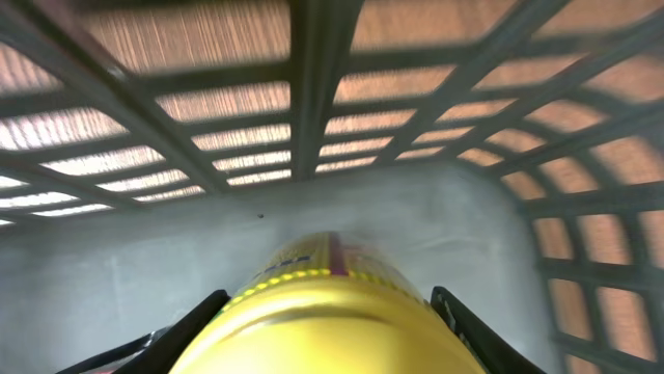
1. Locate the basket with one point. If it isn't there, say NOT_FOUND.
x=312, y=83
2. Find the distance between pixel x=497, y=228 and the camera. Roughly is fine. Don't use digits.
sixteen centimetres
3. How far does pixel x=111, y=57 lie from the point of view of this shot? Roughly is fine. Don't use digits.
five centimetres
